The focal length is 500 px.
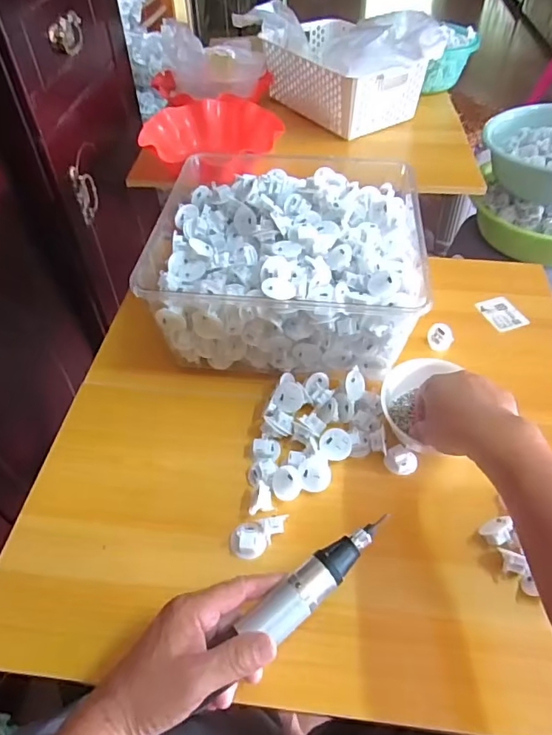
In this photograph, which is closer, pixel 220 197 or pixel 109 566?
pixel 109 566

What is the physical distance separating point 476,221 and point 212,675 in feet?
3.420

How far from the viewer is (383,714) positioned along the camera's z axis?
384 mm

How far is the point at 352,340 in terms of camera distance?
52.1cm

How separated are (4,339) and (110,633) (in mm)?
427

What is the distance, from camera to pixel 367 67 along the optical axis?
792 mm

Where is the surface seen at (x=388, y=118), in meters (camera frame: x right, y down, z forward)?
(0.203, -0.450, 0.901)

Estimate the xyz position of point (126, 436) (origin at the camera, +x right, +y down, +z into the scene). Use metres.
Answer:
(-0.164, 0.076, 0.547)

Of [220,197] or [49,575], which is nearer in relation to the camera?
[49,575]

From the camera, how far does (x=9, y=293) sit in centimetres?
66.9

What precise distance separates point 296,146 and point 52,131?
41.1 centimetres

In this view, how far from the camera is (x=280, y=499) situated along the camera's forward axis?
0.492 meters

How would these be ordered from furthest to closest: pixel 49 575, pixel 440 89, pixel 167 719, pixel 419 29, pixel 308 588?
pixel 440 89
pixel 419 29
pixel 49 575
pixel 308 588
pixel 167 719

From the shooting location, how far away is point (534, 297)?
0.686 m

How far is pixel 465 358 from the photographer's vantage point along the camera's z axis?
28.03 inches

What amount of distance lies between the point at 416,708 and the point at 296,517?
0.179 meters

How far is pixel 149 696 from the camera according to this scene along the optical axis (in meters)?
0.331

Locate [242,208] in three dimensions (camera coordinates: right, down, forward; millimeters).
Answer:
(-40, -189, 592)

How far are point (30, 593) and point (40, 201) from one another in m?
0.506

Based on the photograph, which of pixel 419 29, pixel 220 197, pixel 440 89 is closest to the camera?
pixel 220 197

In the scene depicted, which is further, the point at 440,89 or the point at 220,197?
the point at 440,89

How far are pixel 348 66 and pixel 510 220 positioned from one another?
42.5 centimetres

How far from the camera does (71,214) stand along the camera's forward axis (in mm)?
736
